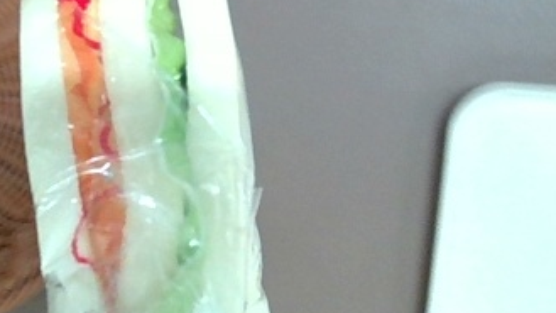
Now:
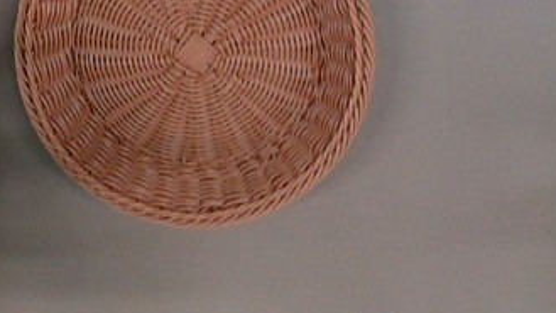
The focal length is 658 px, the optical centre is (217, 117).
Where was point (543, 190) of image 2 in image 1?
out of view
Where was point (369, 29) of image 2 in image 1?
hidden
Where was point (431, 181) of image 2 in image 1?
out of view
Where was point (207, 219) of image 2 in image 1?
out of view
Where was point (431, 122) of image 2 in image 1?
hidden
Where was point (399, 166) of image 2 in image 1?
hidden
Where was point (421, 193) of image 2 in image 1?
out of view
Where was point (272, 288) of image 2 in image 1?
out of view
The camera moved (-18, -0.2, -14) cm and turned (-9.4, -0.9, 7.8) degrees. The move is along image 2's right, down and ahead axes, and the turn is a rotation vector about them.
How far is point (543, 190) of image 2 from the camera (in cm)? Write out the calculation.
Same point in image 1: out of view, so can't triangulate
Depth ≈ 61.1 cm
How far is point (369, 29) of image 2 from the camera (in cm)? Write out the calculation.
Same point in image 1: hidden, so can't triangulate
Depth ≈ 51.3 cm
